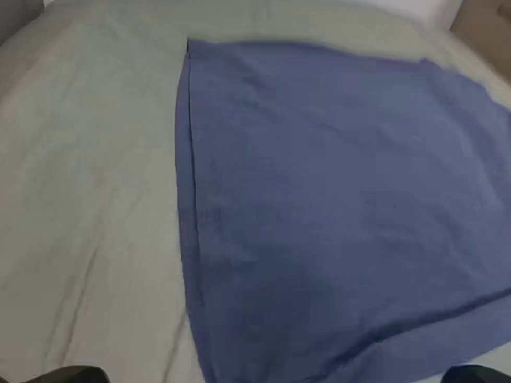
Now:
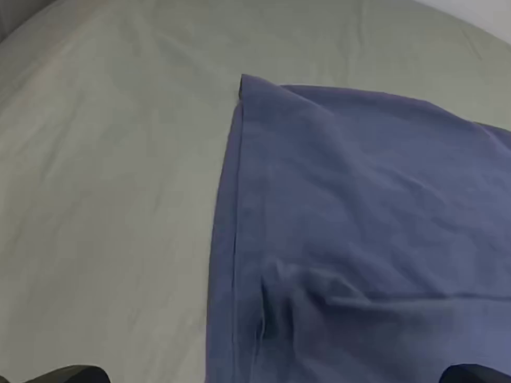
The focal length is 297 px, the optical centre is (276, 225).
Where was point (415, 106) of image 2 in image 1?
[308, 53]
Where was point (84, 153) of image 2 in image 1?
[97, 88]
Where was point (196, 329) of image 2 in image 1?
[175, 145]
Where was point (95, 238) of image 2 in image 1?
[111, 119]
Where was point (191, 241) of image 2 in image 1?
[170, 112]
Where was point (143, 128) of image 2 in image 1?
[134, 74]
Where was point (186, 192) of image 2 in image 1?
[164, 95]
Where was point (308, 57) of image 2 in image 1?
[233, 34]
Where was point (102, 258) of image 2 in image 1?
[117, 126]
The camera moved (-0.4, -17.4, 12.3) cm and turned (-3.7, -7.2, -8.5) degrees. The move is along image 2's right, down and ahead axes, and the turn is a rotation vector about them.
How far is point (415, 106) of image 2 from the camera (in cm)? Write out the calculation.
In image 1: (308, 53)
Lens distortion: too large to triangulate
Depth by eye ≈ 30.3 cm
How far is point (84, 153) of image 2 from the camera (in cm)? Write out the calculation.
In image 1: (97, 88)
Lens distortion: too large to triangulate
Depth by eye ≈ 21.3 cm
